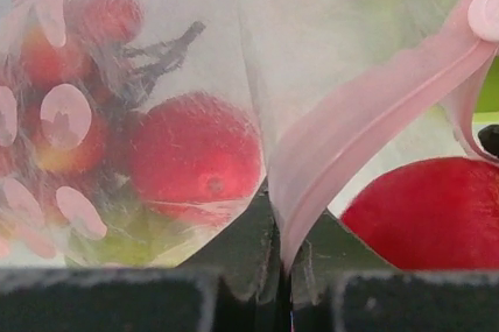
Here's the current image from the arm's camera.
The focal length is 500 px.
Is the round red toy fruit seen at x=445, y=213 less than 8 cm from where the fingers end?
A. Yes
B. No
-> A.
